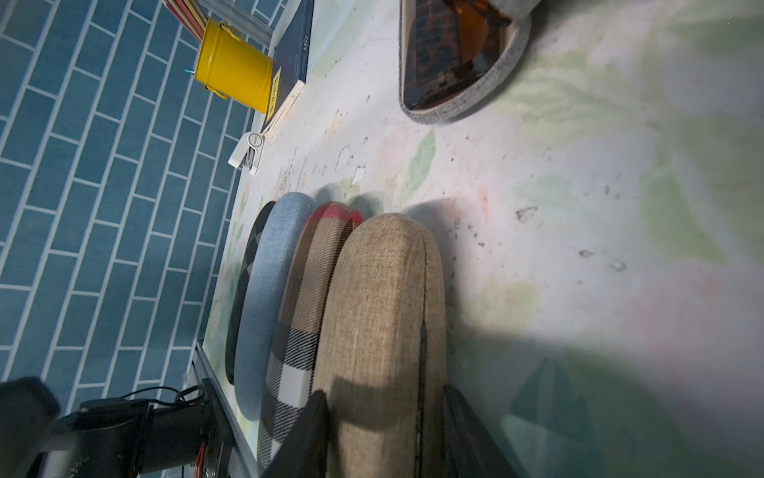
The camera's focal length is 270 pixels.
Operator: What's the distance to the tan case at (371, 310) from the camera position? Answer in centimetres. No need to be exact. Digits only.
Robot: 9
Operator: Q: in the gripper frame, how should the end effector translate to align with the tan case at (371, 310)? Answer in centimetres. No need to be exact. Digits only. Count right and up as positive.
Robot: (-1, +3)
